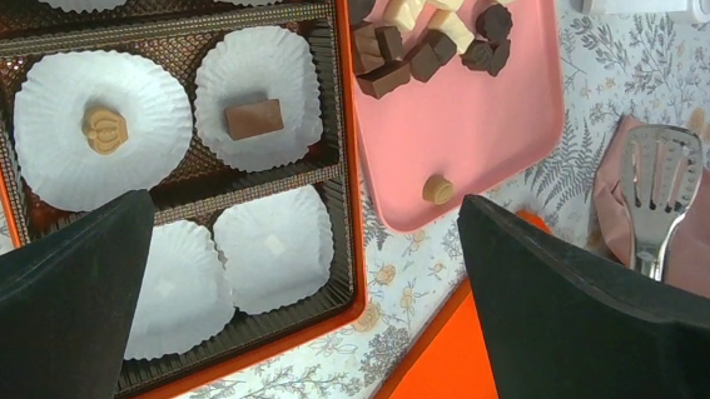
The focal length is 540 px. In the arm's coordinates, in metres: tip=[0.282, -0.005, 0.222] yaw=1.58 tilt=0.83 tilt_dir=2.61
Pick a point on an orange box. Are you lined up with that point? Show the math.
Orange box: pixel (167, 388)
Going straight down, the gripper lands at: (144, 110)
Offset right in the picture ≈ -0.003 m
Offset up in the picture ≈ -0.166 m
Picture right, in the arm's axes = (cos(yaw), sin(yaw)) = (cos(1.58), sin(1.58)) = (-0.009, 1.000)
Picture up, in the arm's axes = (-sin(yaw), cos(yaw)) = (-1.000, -0.009)
Move = offset right × picture right + offset up × picture up = -0.003 × (-0.009, 1.000) + (-0.166) × (-1.000, -0.009) = (0.166, -0.002) m
Goal = tip + move = (0.282, -0.005) + (0.166, -0.002) = (0.448, -0.007) m
Distance to move = √(0.166² + (-0.002)²) = 0.166 m
Lined up (within 0.02 m)? 0.166 ≥ 0.02, so no
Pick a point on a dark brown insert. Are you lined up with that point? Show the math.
Dark brown insert: pixel (170, 23)
Going straight down, the gripper lands at: (144, 110)
Offset right in the picture ≈ 0.008 m
Offset up in the picture ≈ 0.051 m
Picture right, in the arm's axes = (cos(yaw), sin(yaw)) = (cos(1.58), sin(1.58)) = (-0.009, 1.000)
Picture up, in the arm's axes = (-sin(yaw), cos(yaw)) = (-1.000, -0.009)
Move = offset right × picture right + offset up × picture up = 0.008 × (-0.009, 1.000) + 0.051 × (-1.000, -0.009) = (-0.051, 0.008) m
Goal = tip + move = (0.282, -0.005) + (-0.051, 0.008) = (0.231, 0.003) m
Distance to move = √((-0.051)² + 0.008²) = 0.052 m
Lined up (within 0.02 m)? 0.052 ≥ 0.02, so no
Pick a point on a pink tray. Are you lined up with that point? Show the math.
Pink tray: pixel (470, 125)
Going straight down, the gripper lands at: (144, 110)
Offset right in the picture ≈ 0.275 m
Offset up in the picture ≈ -0.032 m
Picture right, in the arm's axes = (cos(yaw), sin(yaw)) = (cos(1.58), sin(1.58)) = (-0.009, 1.000)
Picture up, in the arm's axes = (-sin(yaw), cos(yaw)) = (-1.000, -0.009)
Move = offset right × picture right + offset up × picture up = 0.275 × (-0.009, 1.000) + (-0.032) × (-1.000, -0.009) = (0.030, 0.275) m
Goal = tip + move = (0.282, -0.005) + (0.030, 0.275) = (0.312, 0.270) m
Distance to move = √(0.030² + 0.275²) = 0.277 m
Lined up (within 0.02 m)? 0.277 ≥ 0.02, so no
